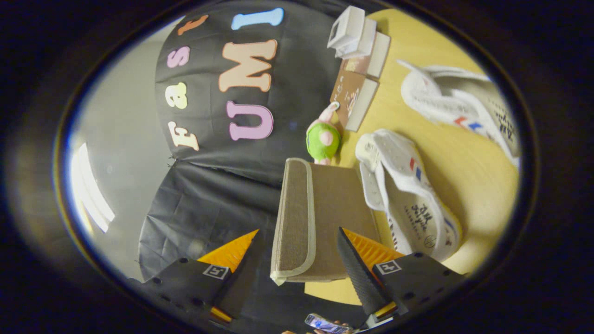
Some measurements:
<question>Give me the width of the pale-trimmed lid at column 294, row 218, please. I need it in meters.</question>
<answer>0.053 m</answer>
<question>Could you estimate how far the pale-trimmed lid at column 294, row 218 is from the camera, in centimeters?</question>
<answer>20.5 cm</answer>
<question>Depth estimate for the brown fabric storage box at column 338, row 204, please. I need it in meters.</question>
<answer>0.247 m</answer>
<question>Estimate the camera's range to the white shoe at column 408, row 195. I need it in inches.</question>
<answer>5.7 in</answer>
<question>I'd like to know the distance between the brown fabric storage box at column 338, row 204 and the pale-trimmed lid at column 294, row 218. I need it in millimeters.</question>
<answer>84 mm</answer>
